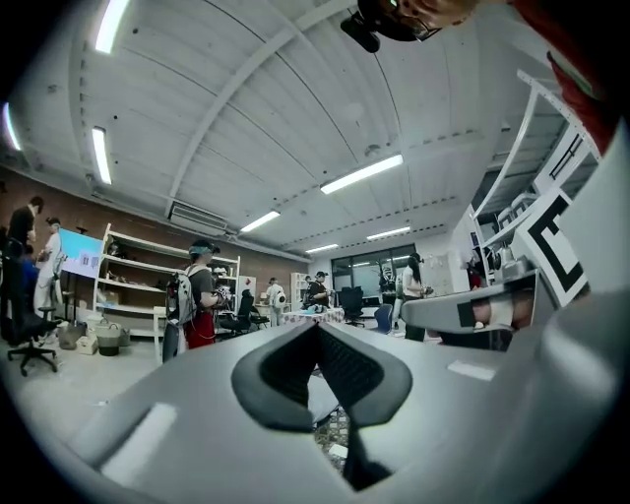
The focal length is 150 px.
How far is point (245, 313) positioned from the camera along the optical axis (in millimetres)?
2942

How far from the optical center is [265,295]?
15.613ft

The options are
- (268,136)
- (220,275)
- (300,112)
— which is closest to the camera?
(300,112)

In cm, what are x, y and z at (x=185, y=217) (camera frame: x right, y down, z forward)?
(-276.8, -67.0, 258.3)

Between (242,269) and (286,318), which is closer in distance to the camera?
(286,318)

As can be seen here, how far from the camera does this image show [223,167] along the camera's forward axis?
201.0 centimetres

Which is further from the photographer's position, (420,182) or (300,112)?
(420,182)

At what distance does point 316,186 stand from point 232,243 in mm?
3074

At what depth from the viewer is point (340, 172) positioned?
7.625 feet

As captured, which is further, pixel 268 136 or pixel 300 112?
pixel 268 136

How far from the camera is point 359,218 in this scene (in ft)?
12.595

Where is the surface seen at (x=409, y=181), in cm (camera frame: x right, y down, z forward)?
(185.1, -128.7, 243.0)

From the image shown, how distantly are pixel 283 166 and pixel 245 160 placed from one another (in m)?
0.591

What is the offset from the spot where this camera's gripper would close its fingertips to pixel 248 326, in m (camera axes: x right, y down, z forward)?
(-1.416, 1.656, 2.735)

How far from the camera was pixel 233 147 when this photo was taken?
1.693m

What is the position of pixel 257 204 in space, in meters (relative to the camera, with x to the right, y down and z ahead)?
(-1.232, -0.966, 3.077)

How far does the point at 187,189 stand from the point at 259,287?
3.581 m

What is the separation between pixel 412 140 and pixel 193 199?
13.598 feet

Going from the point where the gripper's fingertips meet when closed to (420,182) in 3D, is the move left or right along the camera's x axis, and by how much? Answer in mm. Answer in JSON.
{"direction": "right", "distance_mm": 2124}

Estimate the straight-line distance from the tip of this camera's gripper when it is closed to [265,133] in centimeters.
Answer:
221.3

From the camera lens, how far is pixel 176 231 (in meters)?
2.888

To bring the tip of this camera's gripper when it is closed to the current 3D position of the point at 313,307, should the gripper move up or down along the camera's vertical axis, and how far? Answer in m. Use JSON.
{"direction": "down", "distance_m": 0.806}

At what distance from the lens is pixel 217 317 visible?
9.657 feet

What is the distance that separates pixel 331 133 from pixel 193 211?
3.163 m

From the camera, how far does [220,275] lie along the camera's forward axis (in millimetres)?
3276

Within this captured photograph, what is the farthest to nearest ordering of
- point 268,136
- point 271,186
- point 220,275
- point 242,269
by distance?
1. point 242,269
2. point 220,275
3. point 271,186
4. point 268,136

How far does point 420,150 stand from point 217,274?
470.5 cm
